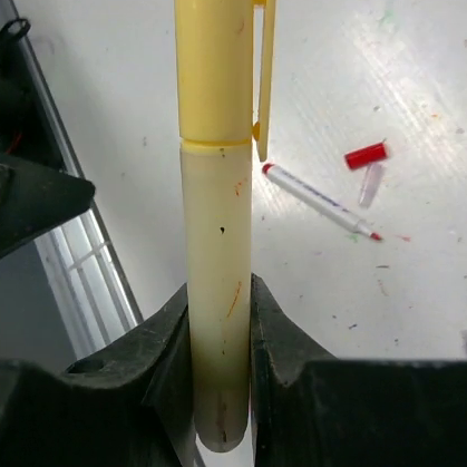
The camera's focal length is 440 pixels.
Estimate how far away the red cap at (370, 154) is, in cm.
32.2
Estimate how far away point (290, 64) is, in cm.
37.4
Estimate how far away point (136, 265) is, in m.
0.434
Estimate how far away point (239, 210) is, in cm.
8.5
